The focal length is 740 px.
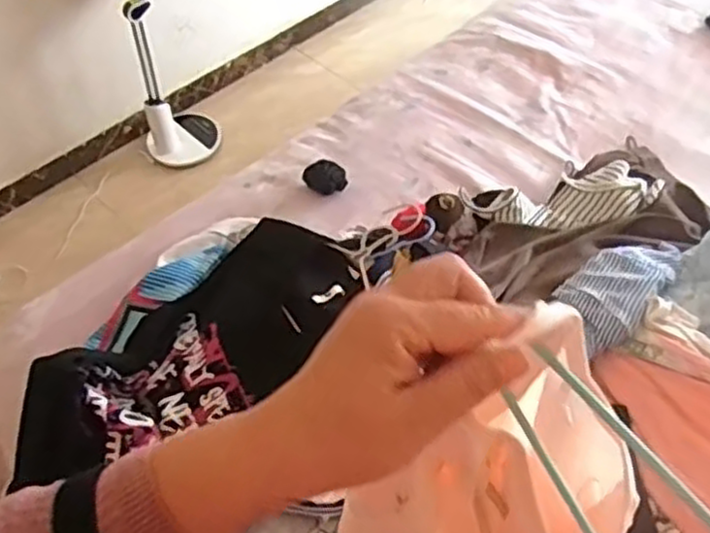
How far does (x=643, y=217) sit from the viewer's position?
112.2 centimetres

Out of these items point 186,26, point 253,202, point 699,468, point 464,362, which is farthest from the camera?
point 186,26

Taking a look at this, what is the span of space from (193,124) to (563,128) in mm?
1018

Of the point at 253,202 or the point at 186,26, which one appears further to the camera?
the point at 186,26

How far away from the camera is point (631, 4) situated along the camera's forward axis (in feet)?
4.99

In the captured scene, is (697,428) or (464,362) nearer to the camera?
(464,362)

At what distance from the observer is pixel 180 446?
0.34 m

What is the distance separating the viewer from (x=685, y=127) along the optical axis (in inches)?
50.99

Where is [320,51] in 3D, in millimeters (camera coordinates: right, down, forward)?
(-105, -616, 2080)

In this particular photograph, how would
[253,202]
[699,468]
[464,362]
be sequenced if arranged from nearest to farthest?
[464,362] → [699,468] → [253,202]

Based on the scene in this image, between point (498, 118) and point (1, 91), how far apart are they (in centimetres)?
108.4

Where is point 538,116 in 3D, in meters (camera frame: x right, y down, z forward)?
(0.327, -0.275, 1.336)

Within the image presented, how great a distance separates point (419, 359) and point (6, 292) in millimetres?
1768

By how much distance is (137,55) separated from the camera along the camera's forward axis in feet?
5.48

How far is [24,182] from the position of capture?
179.7 centimetres

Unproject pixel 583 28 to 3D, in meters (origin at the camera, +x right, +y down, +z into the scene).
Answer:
(0.451, -0.478, 1.473)

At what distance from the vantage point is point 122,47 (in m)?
1.74

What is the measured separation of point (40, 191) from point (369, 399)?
170.8 cm

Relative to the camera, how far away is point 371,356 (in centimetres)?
33.6

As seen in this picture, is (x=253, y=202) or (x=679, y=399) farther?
(x=253, y=202)

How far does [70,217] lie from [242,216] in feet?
2.76

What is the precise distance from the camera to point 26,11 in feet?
5.01

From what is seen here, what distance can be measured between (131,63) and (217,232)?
32.34 inches
